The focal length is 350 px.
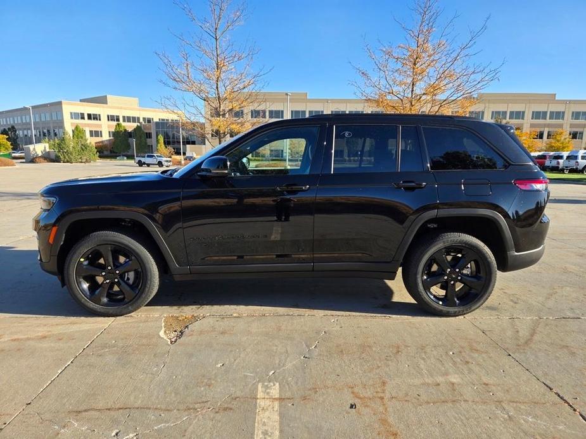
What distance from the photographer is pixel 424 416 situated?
2.23m

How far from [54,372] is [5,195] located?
46.7 ft

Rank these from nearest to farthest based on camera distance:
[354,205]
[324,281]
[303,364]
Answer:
[303,364], [354,205], [324,281]

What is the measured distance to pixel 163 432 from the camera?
2086 millimetres

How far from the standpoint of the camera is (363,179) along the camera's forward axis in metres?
3.35

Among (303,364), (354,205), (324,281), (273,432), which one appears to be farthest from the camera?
(324,281)

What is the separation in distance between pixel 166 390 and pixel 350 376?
4.30 ft

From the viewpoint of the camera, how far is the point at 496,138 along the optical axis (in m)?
3.49

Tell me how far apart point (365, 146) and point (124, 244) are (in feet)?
8.19

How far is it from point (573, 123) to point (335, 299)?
90.4m

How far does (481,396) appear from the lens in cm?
242

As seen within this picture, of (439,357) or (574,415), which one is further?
(439,357)

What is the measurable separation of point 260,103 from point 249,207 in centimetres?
919

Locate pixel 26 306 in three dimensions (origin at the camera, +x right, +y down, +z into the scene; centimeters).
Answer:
(-286, 93, 381)

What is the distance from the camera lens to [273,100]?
63.0 meters

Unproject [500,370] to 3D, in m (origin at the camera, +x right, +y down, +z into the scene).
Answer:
(1.58, 1.15, 2.70)

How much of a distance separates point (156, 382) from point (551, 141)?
7135cm

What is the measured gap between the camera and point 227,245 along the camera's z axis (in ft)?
11.1

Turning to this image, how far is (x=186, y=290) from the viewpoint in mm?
4262

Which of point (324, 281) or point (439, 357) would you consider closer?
point (439, 357)

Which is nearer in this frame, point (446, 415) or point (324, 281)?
point (446, 415)

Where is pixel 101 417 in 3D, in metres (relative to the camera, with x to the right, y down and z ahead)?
(-1.19, 1.23, 2.21)

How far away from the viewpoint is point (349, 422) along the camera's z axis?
7.14ft
